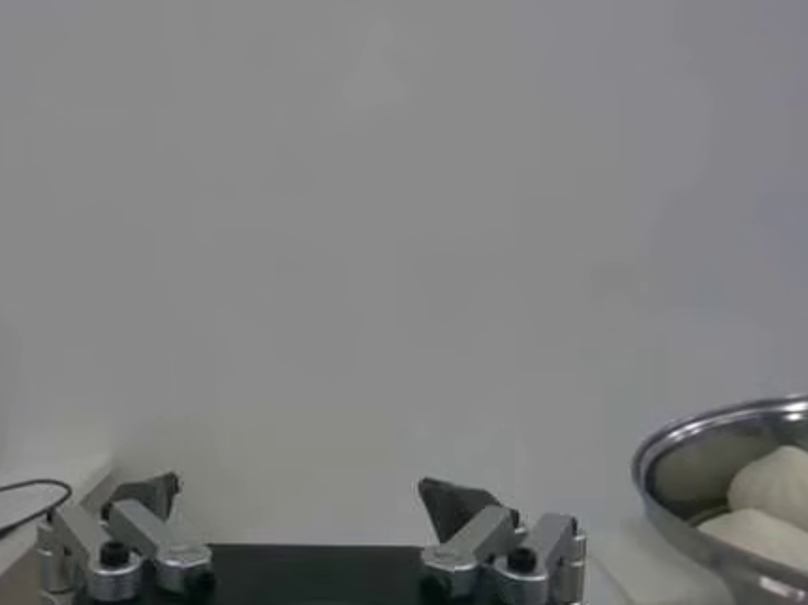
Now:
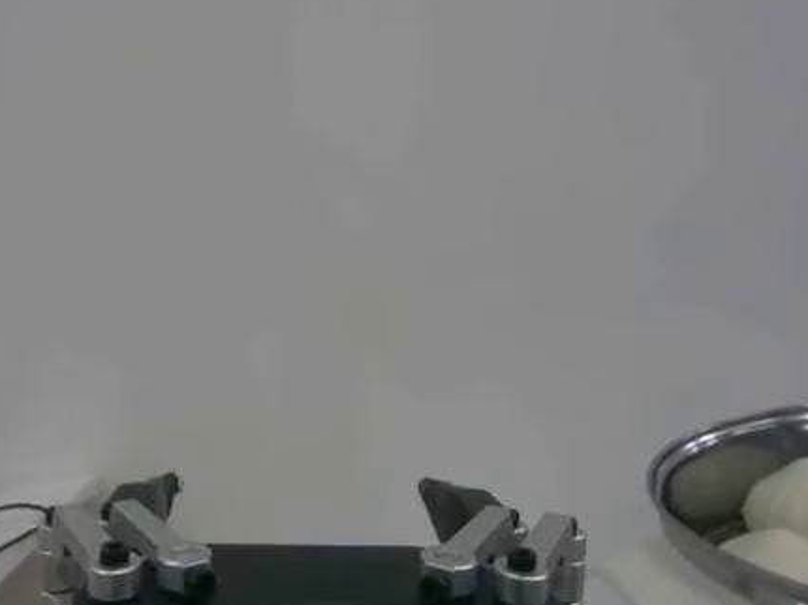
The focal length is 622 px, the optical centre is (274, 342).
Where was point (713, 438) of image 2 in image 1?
[697, 427]
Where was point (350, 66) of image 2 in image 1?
[363, 62]
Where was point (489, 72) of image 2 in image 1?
[498, 68]
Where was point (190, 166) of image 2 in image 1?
[207, 158]
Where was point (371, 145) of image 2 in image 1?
[382, 139]
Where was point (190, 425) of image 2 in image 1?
[205, 407]
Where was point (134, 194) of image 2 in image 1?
[153, 185]
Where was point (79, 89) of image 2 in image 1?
[101, 83]
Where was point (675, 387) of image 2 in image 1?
[675, 378]
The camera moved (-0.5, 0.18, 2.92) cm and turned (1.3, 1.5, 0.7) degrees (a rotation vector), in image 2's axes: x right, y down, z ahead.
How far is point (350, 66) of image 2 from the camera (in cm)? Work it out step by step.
Same point in image 1: (363, 62)
Lens distortion: small
With the camera's turn undone = (363, 62) rotated by (-1.3, -1.5, -0.7) degrees = (342, 79)
Parallax in y = 79 - 66 = 13 px
Pixels from centre = 79 - 342 = -263 px
Depth = (focal length * move down - pixels from centre * move ahead) / parallax = (622 * 0.18 - (-263) * 2.92) / 13 = (111.96 - (-767.96)) / 13 = 879.92 / 13 = 67.7 cm
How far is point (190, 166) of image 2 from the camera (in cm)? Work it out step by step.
Same point in image 1: (207, 158)
Lens distortion: small
With the camera's turn undone = (207, 158) rotated by (-1.3, -1.5, -0.7) degrees = (189, 174)
Parallax in y = 174 - 166 = 8 px, too small to triangulate
Depth by eye ~ 70.9 cm
